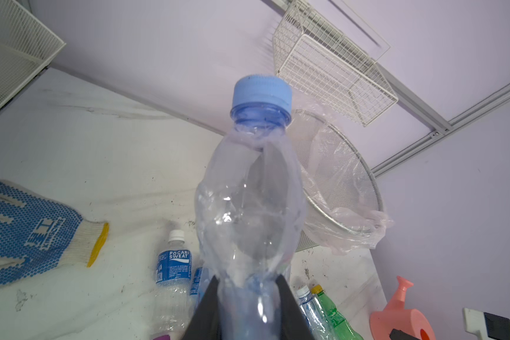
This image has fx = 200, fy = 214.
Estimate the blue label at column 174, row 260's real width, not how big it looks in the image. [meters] 0.059 m
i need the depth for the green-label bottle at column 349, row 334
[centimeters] 46.5 cm
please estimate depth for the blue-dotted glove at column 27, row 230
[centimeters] 33.2 cm
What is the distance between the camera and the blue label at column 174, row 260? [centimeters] 36.5 cm
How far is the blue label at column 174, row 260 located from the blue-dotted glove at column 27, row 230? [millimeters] 245 mm
